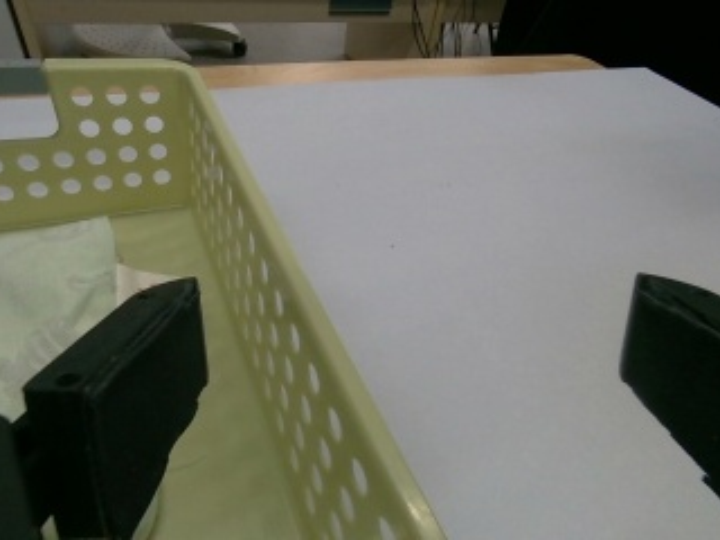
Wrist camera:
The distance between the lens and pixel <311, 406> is 14.4 centimetres.
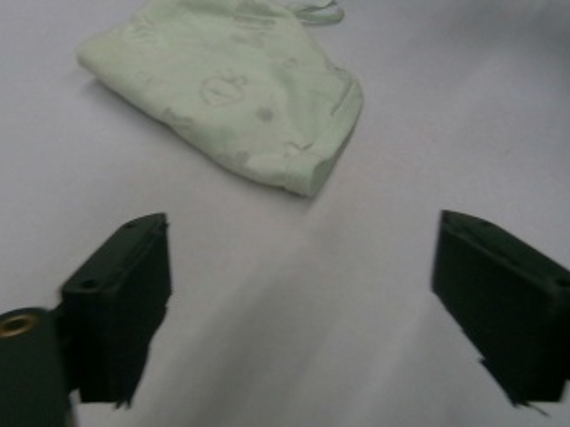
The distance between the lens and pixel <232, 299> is 14.1 centimetres.
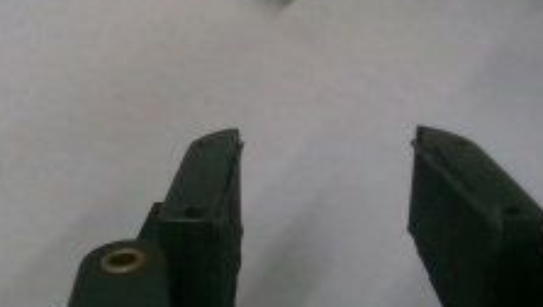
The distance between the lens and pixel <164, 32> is 17.9 centimetres.
